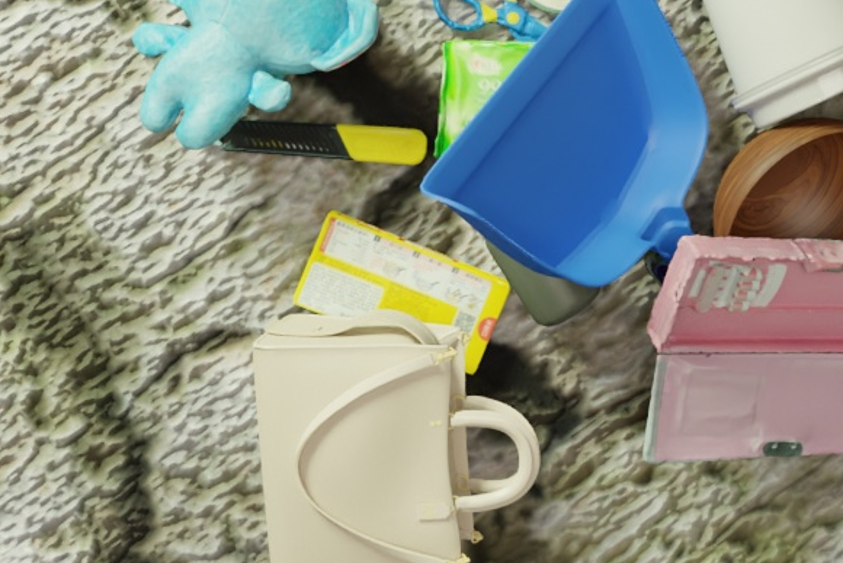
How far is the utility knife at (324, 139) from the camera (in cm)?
102.3
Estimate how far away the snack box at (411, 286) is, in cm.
102.7
